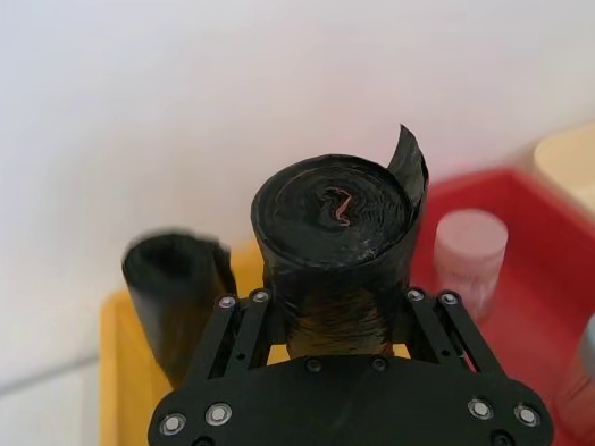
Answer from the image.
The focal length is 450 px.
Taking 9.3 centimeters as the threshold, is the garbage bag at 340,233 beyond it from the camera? Yes
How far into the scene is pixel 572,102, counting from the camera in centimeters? 42.2
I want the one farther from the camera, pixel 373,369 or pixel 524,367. pixel 524,367
